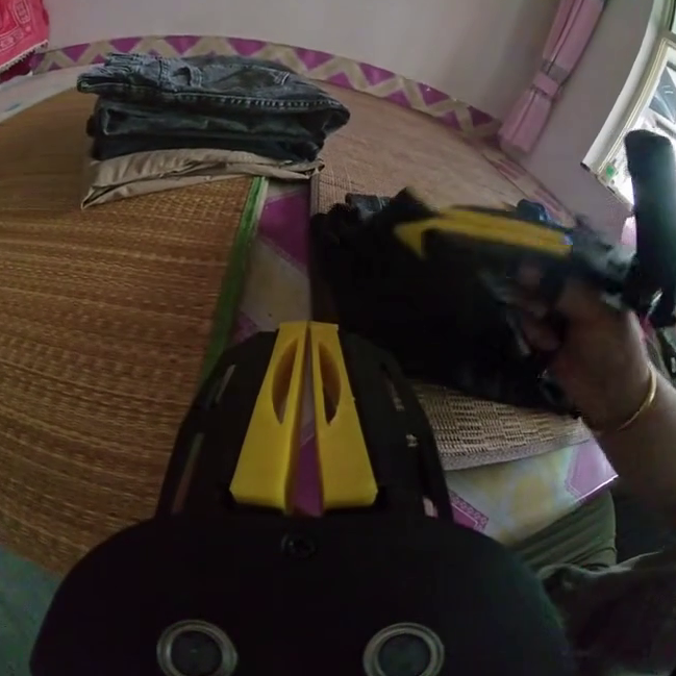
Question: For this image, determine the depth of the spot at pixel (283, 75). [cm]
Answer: 39.9 cm

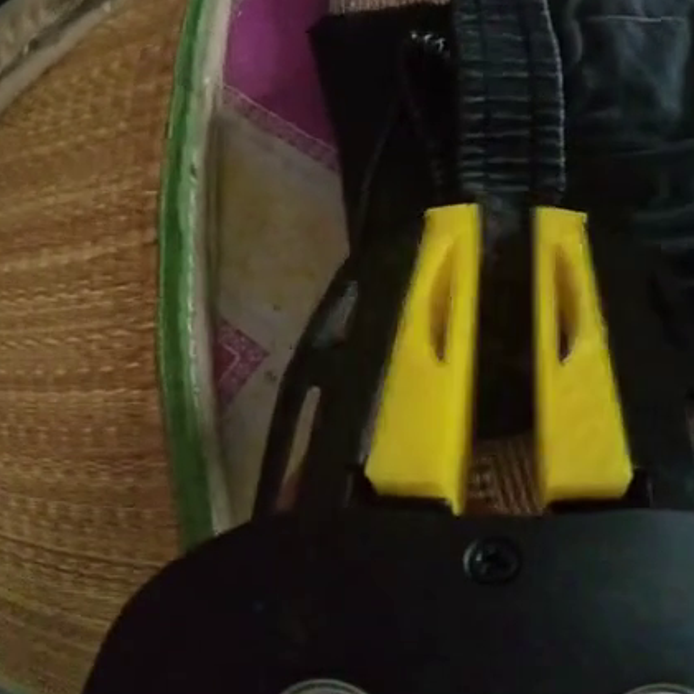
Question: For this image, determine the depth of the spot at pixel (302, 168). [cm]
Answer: 26.6 cm

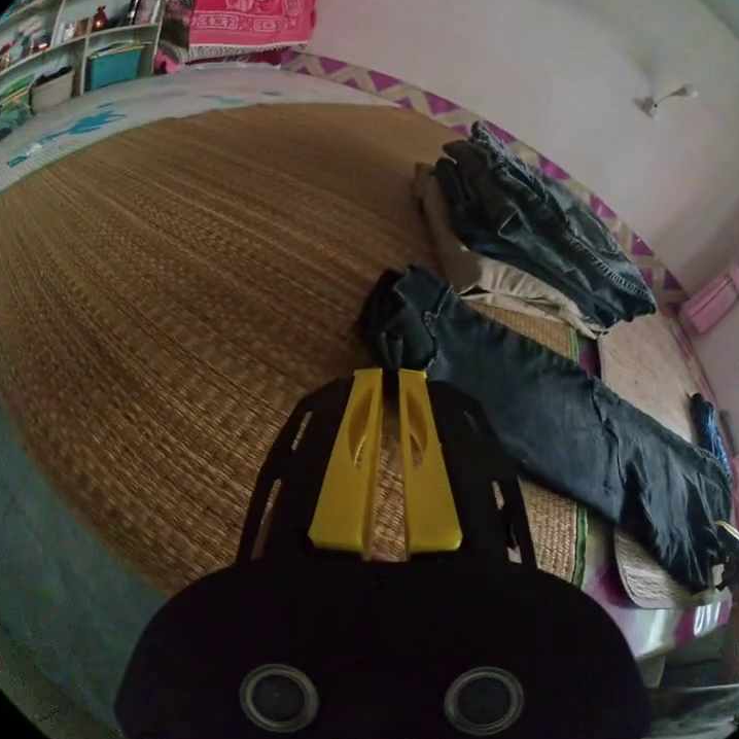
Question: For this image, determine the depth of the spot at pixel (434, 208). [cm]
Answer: 42.3 cm

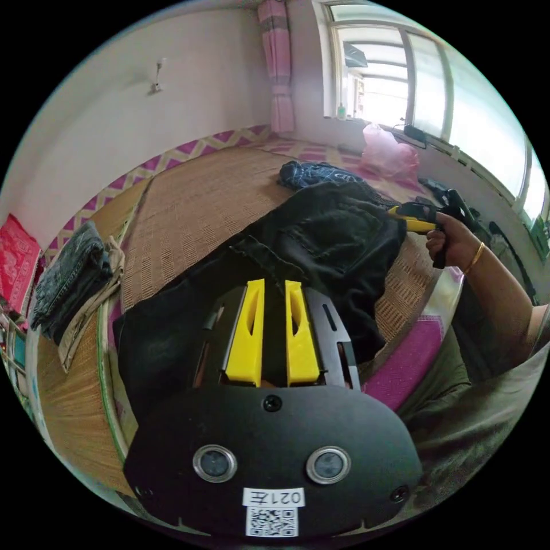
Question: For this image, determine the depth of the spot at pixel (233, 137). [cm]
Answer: 137.3 cm

